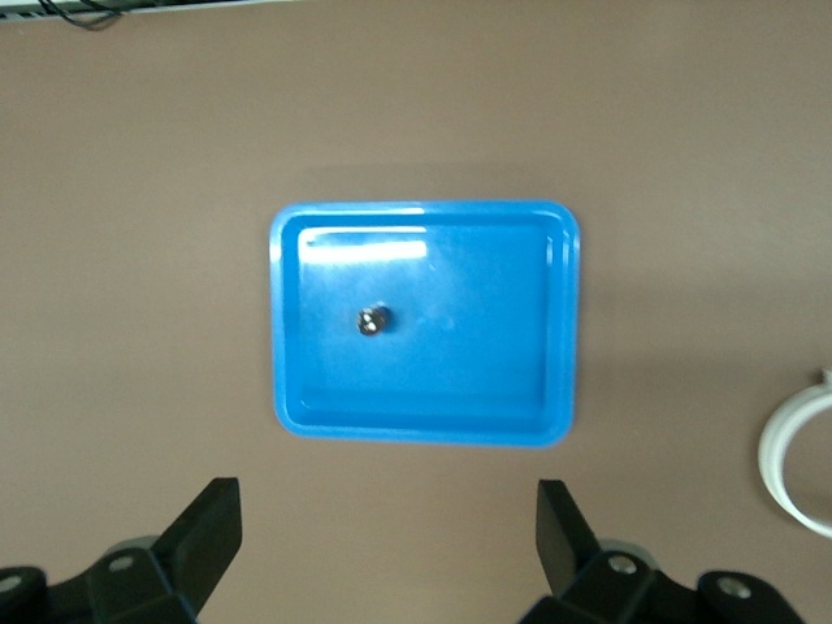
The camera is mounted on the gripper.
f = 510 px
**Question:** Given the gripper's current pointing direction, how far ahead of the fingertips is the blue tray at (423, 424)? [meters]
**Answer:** The blue tray at (423, 424) is 0.403 m ahead.

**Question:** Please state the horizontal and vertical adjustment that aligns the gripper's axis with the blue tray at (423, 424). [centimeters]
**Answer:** The gripper should go 1.3 cm right and 9.5 cm down.

